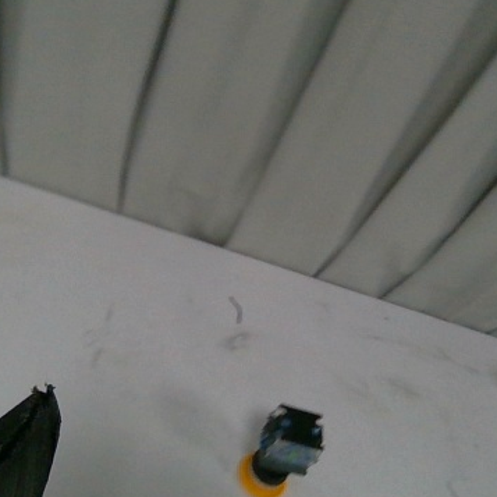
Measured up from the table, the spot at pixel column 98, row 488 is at 0 centimetres.
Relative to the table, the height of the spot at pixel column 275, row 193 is 11 centimetres.
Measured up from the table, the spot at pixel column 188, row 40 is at 22 centimetres.
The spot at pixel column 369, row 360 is 0 centimetres above the table.
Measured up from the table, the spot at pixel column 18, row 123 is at 8 centimetres.
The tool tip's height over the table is 29 centimetres.
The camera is 37 centimetres above the table.
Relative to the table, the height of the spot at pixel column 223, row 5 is 25 centimetres.
